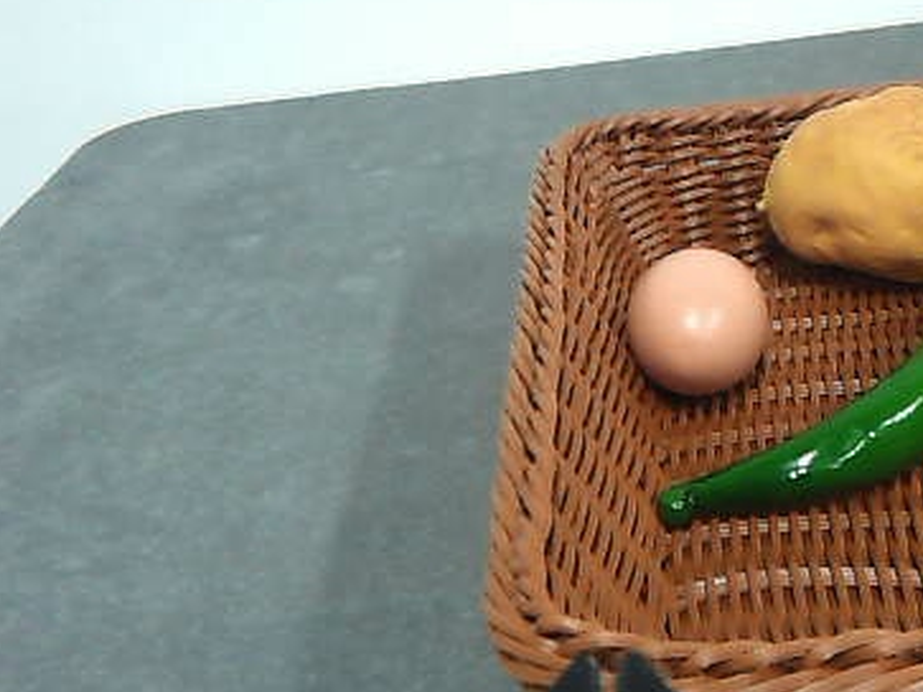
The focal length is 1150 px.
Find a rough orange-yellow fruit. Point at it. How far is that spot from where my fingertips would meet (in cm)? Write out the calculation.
Where the fingertips would meet: at (618, 688), depth: about 12.3 cm
Rough orange-yellow fruit: at (891, 181), depth: about 36.8 cm
Forward = object depth - fingertip depth = 36.8 - 12.3 = 24.5 cm
Right of the fingertips: about 8.9 cm
Down from the fingertips: about -10.3 cm
Straight-line distance = sqrt(forward^2 + right^2 + down^2) = sqrt(24.5^2 + 8.9^2 + (-10.3)^2) = 28.0 cm
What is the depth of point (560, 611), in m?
0.213
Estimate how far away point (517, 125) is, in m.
0.627
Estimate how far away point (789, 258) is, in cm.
42.8
